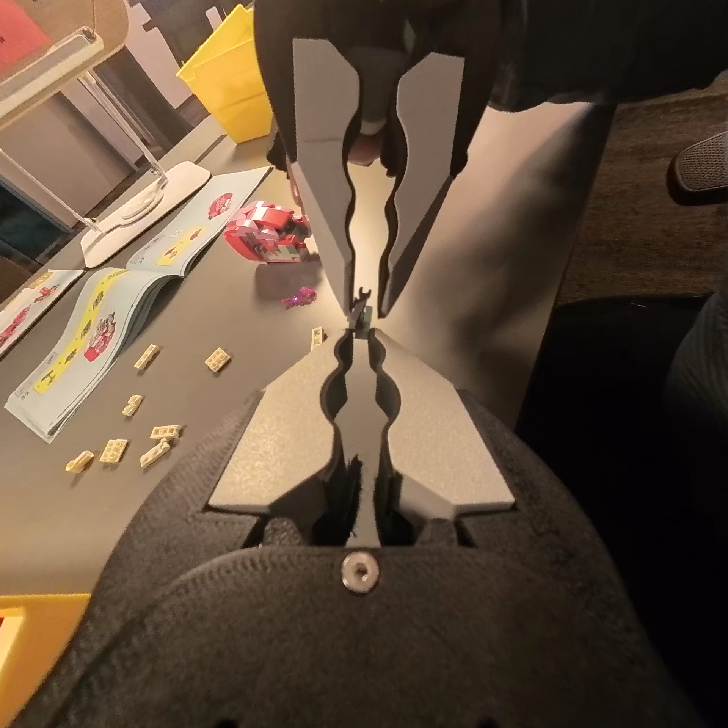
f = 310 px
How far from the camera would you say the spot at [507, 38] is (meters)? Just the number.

0.167

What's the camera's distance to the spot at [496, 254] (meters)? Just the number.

0.204

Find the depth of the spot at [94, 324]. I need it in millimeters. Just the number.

327

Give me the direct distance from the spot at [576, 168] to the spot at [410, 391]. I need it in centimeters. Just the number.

23.7

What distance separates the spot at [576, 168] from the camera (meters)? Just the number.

0.219

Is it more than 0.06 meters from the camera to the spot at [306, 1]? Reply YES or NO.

YES.

